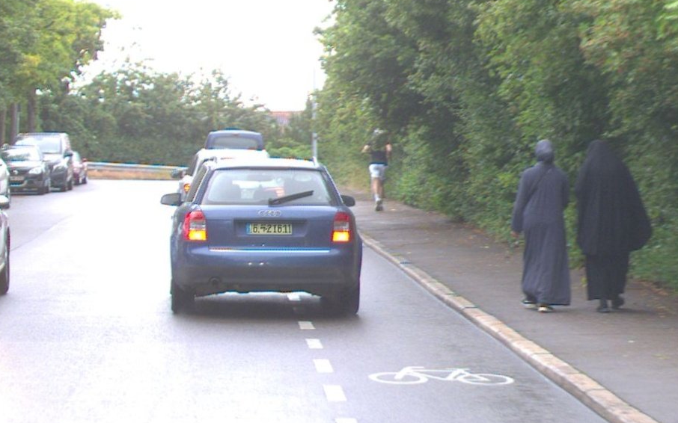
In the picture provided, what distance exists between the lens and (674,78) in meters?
22.7

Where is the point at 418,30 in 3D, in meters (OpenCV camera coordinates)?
(1.39, -3.15, 44.84)

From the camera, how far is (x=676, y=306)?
76.4 ft

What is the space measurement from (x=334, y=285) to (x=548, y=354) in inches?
157

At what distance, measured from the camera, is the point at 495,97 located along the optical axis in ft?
121

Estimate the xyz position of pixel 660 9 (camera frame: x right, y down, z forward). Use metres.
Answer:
(2.65, -1.66, 21.10)

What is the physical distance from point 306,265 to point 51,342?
336cm

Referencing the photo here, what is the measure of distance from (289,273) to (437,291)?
492 cm

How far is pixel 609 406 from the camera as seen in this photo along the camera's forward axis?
15410 mm

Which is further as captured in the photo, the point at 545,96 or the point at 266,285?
the point at 545,96

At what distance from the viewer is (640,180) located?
75.5 ft

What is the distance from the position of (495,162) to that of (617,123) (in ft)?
31.2

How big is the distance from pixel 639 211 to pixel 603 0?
2.00 m

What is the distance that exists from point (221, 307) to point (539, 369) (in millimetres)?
5864

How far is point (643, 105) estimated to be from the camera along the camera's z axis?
25.9 m

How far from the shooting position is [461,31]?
39.5m

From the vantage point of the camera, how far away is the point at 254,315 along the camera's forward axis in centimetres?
2281

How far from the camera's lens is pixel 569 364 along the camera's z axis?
17696 mm

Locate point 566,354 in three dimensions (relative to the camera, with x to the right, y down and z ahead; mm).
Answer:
(1623, 1015, 18258)
